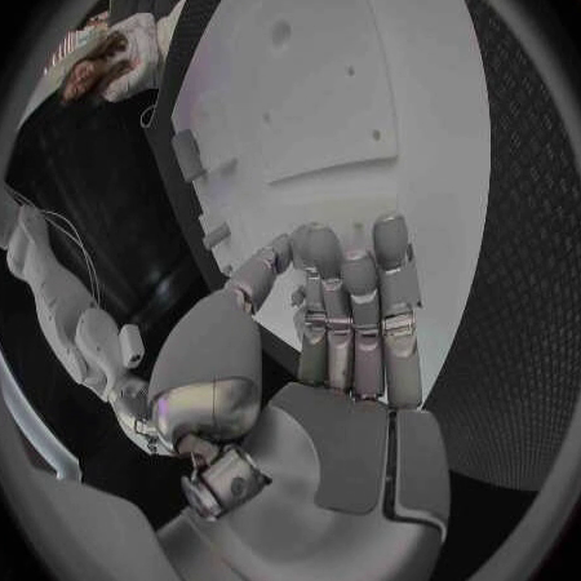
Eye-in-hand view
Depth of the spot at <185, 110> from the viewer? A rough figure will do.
0.17 meters
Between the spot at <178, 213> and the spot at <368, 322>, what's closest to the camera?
the spot at <368, 322>
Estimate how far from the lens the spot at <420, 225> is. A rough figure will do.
0.08 meters
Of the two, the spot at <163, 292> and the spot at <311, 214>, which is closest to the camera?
the spot at <311, 214>
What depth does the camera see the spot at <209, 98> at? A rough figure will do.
0.12 meters
